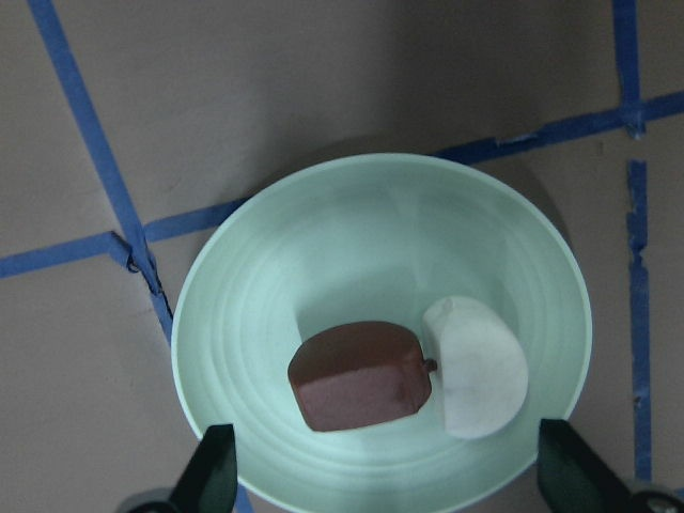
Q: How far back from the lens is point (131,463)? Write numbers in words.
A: Twenty-eight centimetres.
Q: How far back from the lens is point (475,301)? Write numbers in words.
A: Twenty-four centimetres.
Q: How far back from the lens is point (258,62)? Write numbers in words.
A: Twenty-one centimetres.
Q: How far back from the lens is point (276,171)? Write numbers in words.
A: Twenty-three centimetres.
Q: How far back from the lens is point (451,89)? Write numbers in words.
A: Twenty-two centimetres.
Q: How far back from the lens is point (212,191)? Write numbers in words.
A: Twenty-three centimetres.
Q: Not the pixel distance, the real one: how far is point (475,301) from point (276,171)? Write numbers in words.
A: Eleven centimetres.
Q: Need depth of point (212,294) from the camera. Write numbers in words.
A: Twenty-three centimetres.
